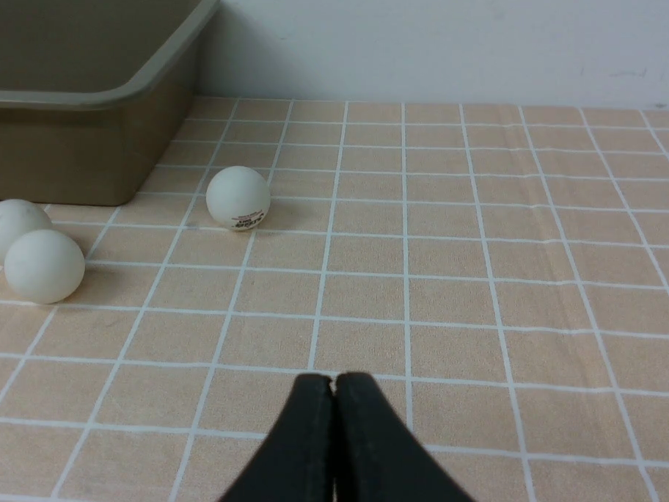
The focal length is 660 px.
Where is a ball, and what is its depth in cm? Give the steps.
Location: (236, 192)
Edges: (206, 198), (270, 198)
Apparent span = 270 - 206 = 64 px
Real span ≈ 3.9 cm
Distance from the camera = focal length × real span / apparent span = 660 × 3.9 / 64 = 40.2 cm
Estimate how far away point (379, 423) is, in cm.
9.4
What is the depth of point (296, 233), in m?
0.42
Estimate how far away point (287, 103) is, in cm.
57.9
